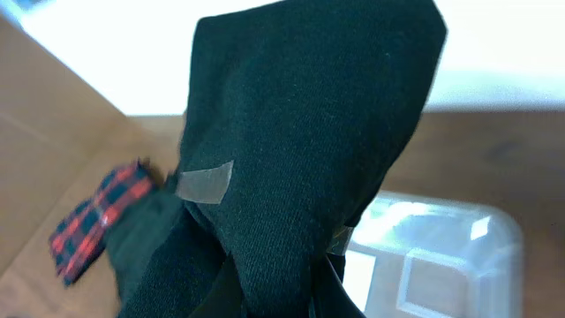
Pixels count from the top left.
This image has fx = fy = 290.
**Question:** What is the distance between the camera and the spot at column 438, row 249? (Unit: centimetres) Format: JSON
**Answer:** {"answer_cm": 37.3}

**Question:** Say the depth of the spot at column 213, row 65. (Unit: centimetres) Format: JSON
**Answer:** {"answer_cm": 13.5}

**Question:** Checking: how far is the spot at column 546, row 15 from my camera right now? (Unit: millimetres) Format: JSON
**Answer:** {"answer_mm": 302}

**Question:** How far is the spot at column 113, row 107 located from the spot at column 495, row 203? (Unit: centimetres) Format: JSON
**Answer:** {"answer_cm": 106.2}

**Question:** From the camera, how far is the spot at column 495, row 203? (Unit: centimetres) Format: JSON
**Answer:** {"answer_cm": 37.5}

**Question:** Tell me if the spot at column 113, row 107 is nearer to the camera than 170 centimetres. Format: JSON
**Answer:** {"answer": true}

